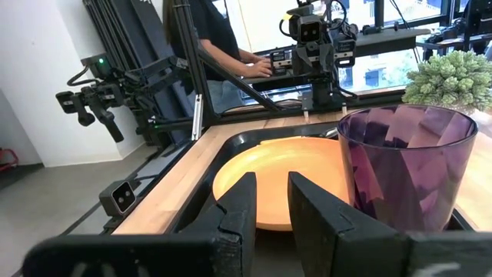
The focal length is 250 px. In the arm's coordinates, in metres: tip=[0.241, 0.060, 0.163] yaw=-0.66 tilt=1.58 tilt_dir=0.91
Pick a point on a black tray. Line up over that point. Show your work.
Black tray: at (277, 261)
Where the gripper would land: below the picture
Gap right in the picture ~ -0.010 m
Gap up in the picture ~ 0.126 m
Picture right, in the arm's axes = (cos(yaw), sin(yaw)) = (cos(-0.66), sin(-0.66)) = (0.790, -0.613)
Picture up, in the arm's axes = (-sin(yaw), cos(yaw)) = (0.613, 0.790)
Move = gap right * picture right + gap up * picture up = -0.010 * (0.790, -0.613) + 0.126 * (0.613, 0.790) = (0.069, 0.106) m
Target = tip + move = (0.241, 0.060) + (0.069, 0.106) = (0.310, 0.166) m
Distance to move = sqrt(0.069**2 + 0.106**2) = 0.126 m
Already lined up (within 0.02 m)? 0.126 >= 0.02, so no
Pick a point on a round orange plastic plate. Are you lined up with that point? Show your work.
Round orange plastic plate: at (308, 156)
Where the gripper would land: below the picture
Gap right in the picture ~ 0.074 m
Gap up in the picture ~ 0.345 m
Picture right, in the arm's axes = (cos(yaw), sin(yaw)) = (cos(-0.66), sin(-0.66)) = (0.790, -0.613)
Picture up, in the arm's axes = (-sin(yaw), cos(yaw)) = (0.613, 0.790)
Move = gap right * picture right + gap up * picture up = 0.074 * (0.790, -0.613) + 0.345 * (0.613, 0.790) = (0.270, 0.227) m
Target = tip + move = (0.241, 0.060) + (0.270, 0.227) = (0.511, 0.287) m
Distance to move = sqrt(0.270**2 + 0.227**2) = 0.353 m
Lined up (within 0.02 m)? 0.353 >= 0.02, so no
